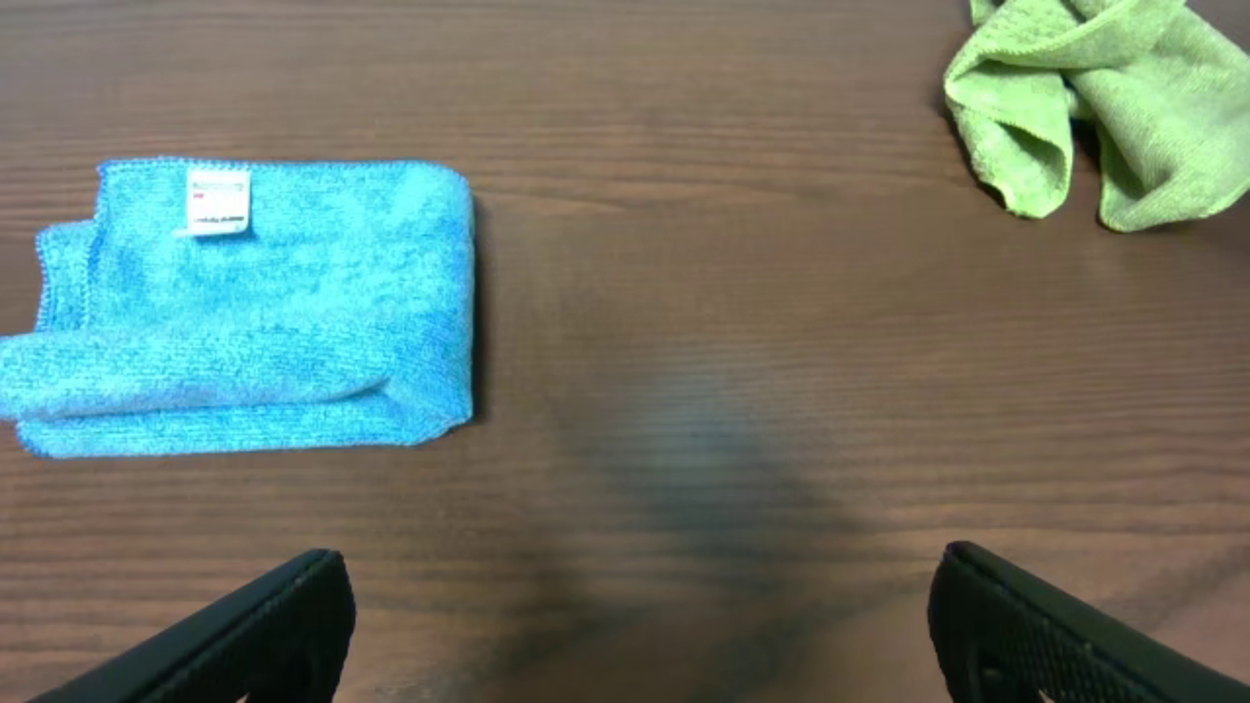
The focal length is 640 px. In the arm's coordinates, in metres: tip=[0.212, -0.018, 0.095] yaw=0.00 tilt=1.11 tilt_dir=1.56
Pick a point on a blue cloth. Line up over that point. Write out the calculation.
Blue cloth: pixel (270, 338)
Going straight down, the gripper lands at: (614, 697)
Offset right in the picture ≈ -0.118 m
Offset up in the picture ≈ 0.099 m
Picture right, in the arm's axes = (cos(yaw), sin(yaw)) = (cos(0.00), sin(0.00)) = (1.000, 0.000)
Picture up, in the arm's axes = (-sin(yaw), cos(yaw)) = (0.000, 1.000)
Move = offset right × picture right + offset up × picture up = -0.118 × (1.000, 0.000) + 0.099 × (0.000, 1.000) = (-0.118, 0.099) m
Target = tip + move = (0.212, -0.018) + (-0.118, 0.099) = (0.094, 0.081) m
Length of the move = √((-0.118)² + 0.099²) = 0.154 m
Lined up before moving (within 0.02 m)? 0.154 ≥ 0.02, so no
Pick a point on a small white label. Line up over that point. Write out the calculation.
Small white label: pixel (219, 188)
Going straight down, the gripper lands at: (614, 697)
Offset right in the picture ≈ -0.159 m
Offset up in the picture ≈ 0.168 m
Picture right, in the arm's axes = (cos(yaw), sin(yaw)) = (cos(0.00), sin(0.00)) = (1.000, 0.000)
Picture up, in the arm's axes = (-sin(yaw), cos(yaw)) = (0.000, 1.000)
Move = offset right × picture right + offset up × picture up = -0.159 × (1.000, 0.000) + 0.168 × (0.000, 1.000) = (-0.159, 0.168) m
Target = tip + move = (0.212, -0.018) + (-0.159, 0.168) = (0.053, 0.150) m
Length of the move = √((-0.159)² + 0.168²) = 0.231 m
Lined up before moving (within 0.02 m)? 0.231 ≥ 0.02, so no
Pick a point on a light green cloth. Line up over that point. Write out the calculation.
Light green cloth: pixel (1153, 69)
Going straight down, the gripper lands at: (614, 697)
Offset right in the picture ≈ 0.258 m
Offset up in the picture ≈ 0.269 m
Picture right, in the arm's axes = (cos(yaw), sin(yaw)) = (cos(0.00), sin(0.00)) = (1.000, 0.000)
Picture up, in the arm's axes = (-sin(yaw), cos(yaw)) = (0.000, 1.000)
Move = offset right × picture right + offset up × picture up = 0.258 × (1.000, 0.000) + 0.269 × (0.000, 1.000) = (0.258, 0.269) m
Target = tip + move = (0.212, -0.018) + (0.258, 0.269) = (0.470, 0.251) m
Length of the move = √(0.258² + 0.269²) = 0.373 m
Lined up before moving (within 0.02 m)? 0.373 ≥ 0.02, so no
